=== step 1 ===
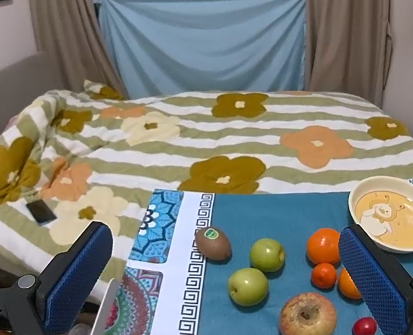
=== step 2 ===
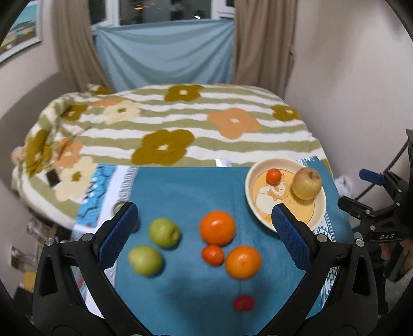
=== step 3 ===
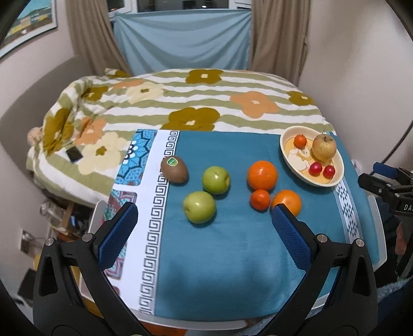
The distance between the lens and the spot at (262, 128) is 28.9 inches.
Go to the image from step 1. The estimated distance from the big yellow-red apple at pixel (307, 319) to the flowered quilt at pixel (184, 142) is 34.9 inches.
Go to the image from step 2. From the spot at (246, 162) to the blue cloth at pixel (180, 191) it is 15.6 inches.
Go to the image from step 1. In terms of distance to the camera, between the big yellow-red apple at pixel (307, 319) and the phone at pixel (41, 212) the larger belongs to the phone.
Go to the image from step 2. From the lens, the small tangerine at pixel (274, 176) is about 12.9 inches away.
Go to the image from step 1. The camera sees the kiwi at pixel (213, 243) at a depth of 15.7 inches.
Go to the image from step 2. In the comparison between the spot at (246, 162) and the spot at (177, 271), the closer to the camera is the spot at (177, 271).
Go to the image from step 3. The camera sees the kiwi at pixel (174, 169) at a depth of 11.9 inches.
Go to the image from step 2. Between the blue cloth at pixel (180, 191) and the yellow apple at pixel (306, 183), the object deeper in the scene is the blue cloth.
